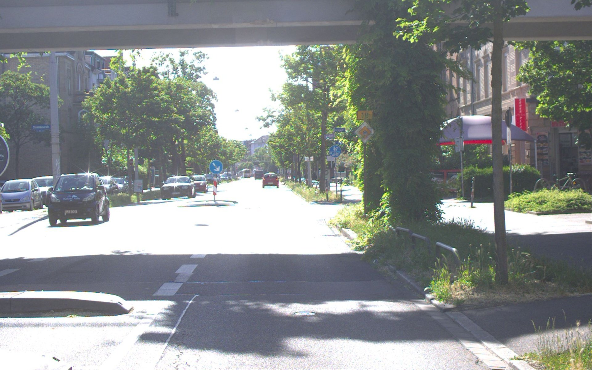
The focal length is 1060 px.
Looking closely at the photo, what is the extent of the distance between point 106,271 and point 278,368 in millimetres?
8591

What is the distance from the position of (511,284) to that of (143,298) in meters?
4.40

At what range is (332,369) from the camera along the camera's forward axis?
8.17 metres

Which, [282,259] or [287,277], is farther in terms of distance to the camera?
[282,259]

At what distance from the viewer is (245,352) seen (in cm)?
882

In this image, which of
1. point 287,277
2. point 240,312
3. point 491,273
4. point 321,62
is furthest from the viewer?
point 321,62

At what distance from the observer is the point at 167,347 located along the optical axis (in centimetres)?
930

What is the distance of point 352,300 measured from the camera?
1260 centimetres

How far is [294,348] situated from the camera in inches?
358

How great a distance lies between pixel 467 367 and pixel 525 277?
3.77m

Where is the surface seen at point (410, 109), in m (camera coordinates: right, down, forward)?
(2.37, -1.45, 21.43)

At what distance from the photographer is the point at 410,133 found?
21.4m

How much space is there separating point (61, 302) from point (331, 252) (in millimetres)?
9524

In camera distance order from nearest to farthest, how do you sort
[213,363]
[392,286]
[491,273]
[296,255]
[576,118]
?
[213,363], [491,273], [392,286], [296,255], [576,118]

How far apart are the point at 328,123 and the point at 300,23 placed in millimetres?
42830

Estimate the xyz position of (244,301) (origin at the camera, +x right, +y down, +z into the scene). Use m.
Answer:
(-0.58, 1.41, 12.51)

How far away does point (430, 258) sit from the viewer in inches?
592

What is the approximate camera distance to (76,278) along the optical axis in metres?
15.3

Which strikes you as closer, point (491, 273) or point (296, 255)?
point (491, 273)

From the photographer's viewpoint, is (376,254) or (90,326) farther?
(376,254)

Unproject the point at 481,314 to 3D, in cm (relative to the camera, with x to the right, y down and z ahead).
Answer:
(195, 138, 1099)

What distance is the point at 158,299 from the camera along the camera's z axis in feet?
41.7

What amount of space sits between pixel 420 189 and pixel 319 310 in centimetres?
1012
